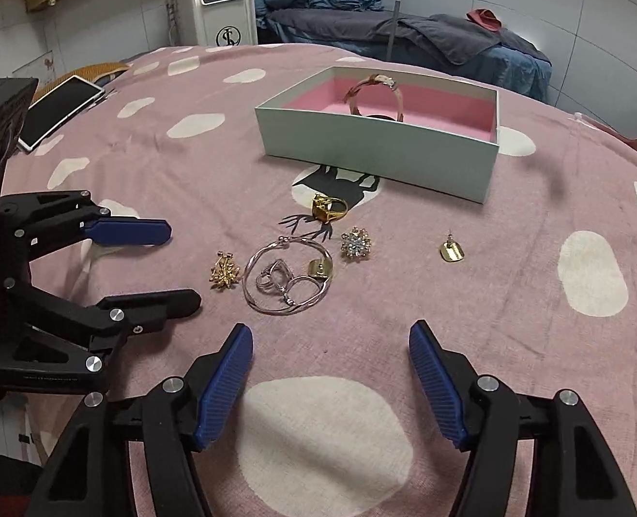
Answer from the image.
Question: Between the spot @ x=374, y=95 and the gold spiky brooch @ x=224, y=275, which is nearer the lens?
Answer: The gold spiky brooch

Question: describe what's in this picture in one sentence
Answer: Black gripper fingers with blue pads sit over a pink cloth with white spots, where rings, a bangle and other small jewelry lie near an open pale green box with a pink interior.

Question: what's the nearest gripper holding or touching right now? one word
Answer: Nothing

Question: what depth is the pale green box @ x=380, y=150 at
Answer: 20.1cm

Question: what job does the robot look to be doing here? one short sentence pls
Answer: It seems to be sorting small jewelry into an open box.

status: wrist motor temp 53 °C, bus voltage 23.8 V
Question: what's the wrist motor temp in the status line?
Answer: 53 °C

